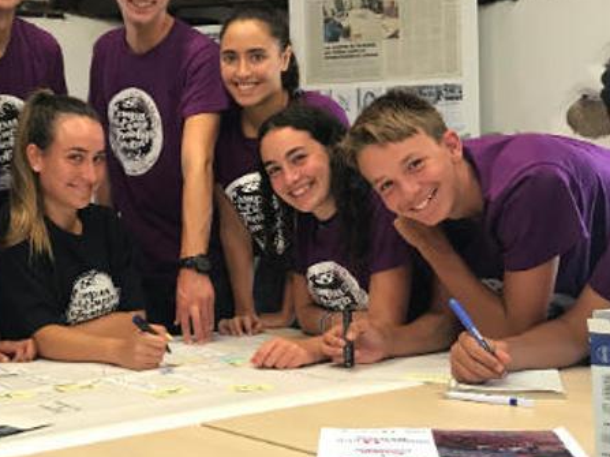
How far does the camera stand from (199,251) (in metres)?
2.33

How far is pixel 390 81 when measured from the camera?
516 centimetres

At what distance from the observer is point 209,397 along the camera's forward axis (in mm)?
1558

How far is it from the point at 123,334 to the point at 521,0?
3760 mm

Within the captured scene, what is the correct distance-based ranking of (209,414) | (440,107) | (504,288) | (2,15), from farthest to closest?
(440,107)
(2,15)
(504,288)
(209,414)

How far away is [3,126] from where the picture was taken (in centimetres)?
233

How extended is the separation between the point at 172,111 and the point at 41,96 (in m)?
0.42

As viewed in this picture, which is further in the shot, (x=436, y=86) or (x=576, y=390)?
(x=436, y=86)

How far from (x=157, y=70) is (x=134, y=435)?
1528mm

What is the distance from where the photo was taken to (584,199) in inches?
77.6

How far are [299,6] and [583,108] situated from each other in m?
1.57

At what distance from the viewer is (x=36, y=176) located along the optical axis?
2225mm

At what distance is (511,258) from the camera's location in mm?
1869

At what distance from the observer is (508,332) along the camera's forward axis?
6.34ft

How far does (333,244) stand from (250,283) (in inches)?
15.2

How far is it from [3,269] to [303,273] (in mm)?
740

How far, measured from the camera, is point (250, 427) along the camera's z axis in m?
1.34

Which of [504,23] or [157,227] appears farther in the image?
[504,23]

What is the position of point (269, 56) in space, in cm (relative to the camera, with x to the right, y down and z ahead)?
(-9, -44, 245)

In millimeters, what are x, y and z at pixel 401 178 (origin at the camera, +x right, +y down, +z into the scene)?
(188, -99, 1894)

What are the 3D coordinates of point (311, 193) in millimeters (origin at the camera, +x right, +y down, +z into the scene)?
(14, -83, 2222)

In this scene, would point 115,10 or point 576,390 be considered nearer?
point 576,390

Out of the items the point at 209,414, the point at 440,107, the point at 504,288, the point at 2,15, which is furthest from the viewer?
the point at 440,107
